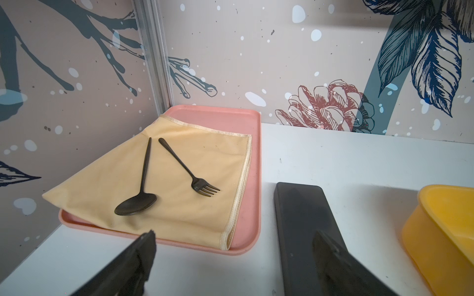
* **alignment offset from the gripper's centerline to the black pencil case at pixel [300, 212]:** right by 8.5 centimeters, down by 8.0 centimeters
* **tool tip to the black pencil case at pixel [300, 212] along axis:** 9.0 centimeters
